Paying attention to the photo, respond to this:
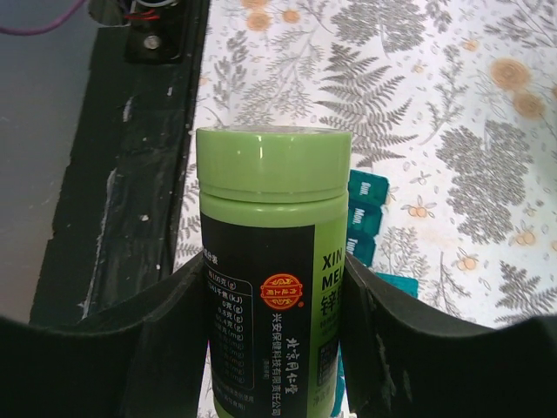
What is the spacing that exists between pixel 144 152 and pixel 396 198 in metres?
0.26

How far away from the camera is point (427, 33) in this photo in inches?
15.01

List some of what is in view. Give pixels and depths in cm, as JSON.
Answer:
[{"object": "green-capped pill bottle", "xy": [271, 279], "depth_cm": 9.8}]

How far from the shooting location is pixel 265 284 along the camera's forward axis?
0.10m

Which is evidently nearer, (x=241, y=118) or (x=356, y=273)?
(x=356, y=273)

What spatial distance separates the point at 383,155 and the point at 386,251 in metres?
0.10

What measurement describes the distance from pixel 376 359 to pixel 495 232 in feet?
0.93

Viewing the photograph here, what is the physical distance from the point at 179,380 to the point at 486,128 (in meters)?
0.37

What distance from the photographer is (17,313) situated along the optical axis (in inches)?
12.50

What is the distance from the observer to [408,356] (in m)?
0.06

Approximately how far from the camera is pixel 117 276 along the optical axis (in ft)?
1.06

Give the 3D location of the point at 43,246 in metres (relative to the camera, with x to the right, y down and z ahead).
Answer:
(-0.234, 0.034, 0.336)

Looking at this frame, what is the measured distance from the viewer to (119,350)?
0.06m

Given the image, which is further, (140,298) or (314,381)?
(314,381)

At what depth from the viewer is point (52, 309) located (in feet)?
1.03

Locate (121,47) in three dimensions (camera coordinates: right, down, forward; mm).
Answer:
(-189, -199, 407)

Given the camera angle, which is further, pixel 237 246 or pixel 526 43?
pixel 526 43

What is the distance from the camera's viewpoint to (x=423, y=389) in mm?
61
